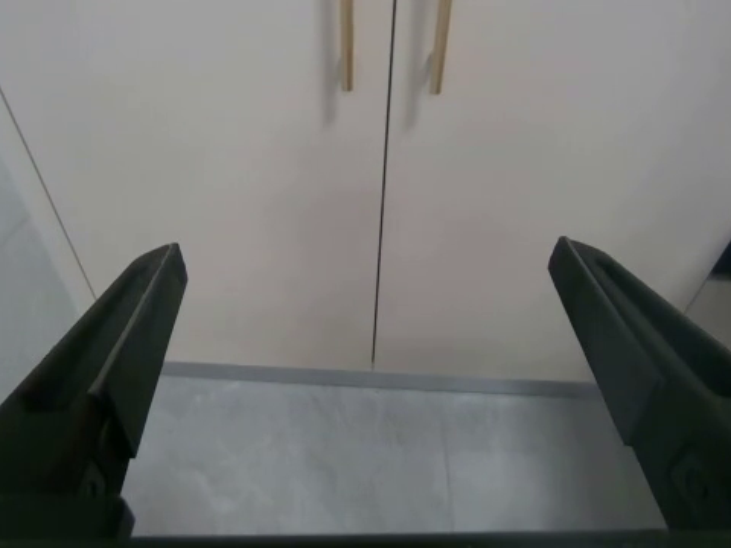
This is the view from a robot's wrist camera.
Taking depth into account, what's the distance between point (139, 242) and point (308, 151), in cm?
25.5cm
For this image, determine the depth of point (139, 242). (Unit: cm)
60.1cm
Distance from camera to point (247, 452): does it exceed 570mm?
yes
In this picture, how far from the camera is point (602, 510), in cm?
74.2cm
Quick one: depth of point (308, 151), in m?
0.514m
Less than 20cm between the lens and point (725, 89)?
no
